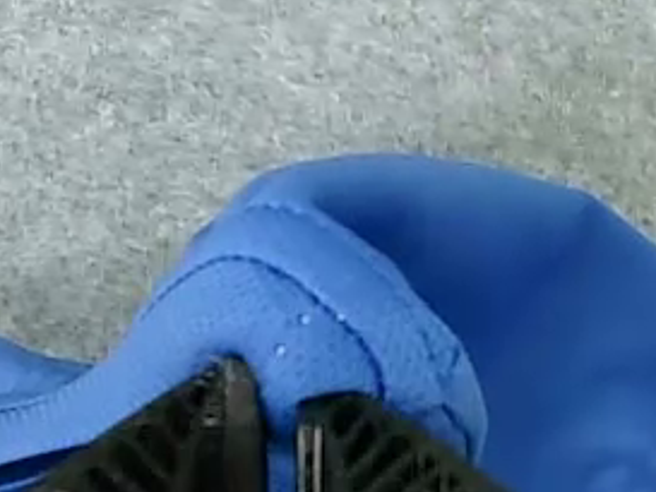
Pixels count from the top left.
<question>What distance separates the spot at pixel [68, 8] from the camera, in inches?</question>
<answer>13.5 inches</answer>
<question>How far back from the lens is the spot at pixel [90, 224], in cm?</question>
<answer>32.8 centimetres</answer>
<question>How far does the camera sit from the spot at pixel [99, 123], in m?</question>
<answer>0.336 metres</answer>
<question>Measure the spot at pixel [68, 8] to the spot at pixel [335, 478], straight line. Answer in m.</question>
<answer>0.262 metres</answer>
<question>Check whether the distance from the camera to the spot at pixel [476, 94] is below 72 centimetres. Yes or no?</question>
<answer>yes</answer>
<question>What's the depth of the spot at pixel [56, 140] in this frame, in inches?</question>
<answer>13.1 inches</answer>
